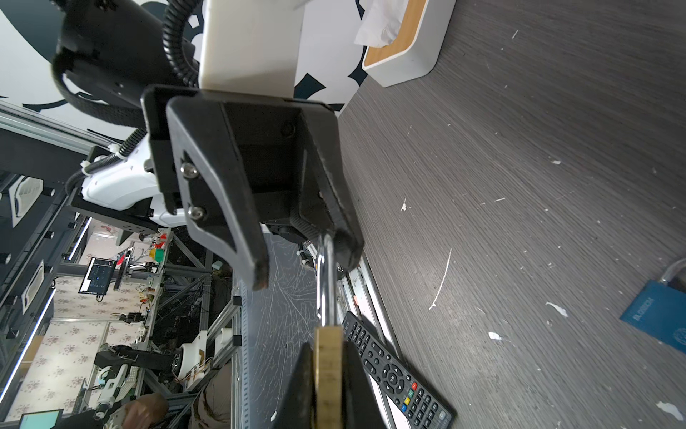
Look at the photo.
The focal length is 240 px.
How far does the spot at pixel (288, 212) lie from the point of view of this shot?
a: 16 centimetres
b: 26 centimetres
a
Is it the spot at pixel (86, 172) or the spot at pixel (312, 400) that's closer to the camera?
a: the spot at pixel (86, 172)
b: the spot at pixel (312, 400)
b
The spot at pixel (410, 386) — depth?
a: 55 centimetres
b: 29 centimetres
c: 103 centimetres
b
Which one is less deep in the scene, the spot at pixel (377, 216) or the spot at pixel (466, 322)?
a: the spot at pixel (466, 322)
b: the spot at pixel (377, 216)
a
Find the distance between the spot at pixel (42, 37) and the camera.
a: 79 centimetres
b: 149 centimetres
c: 42 centimetres
c
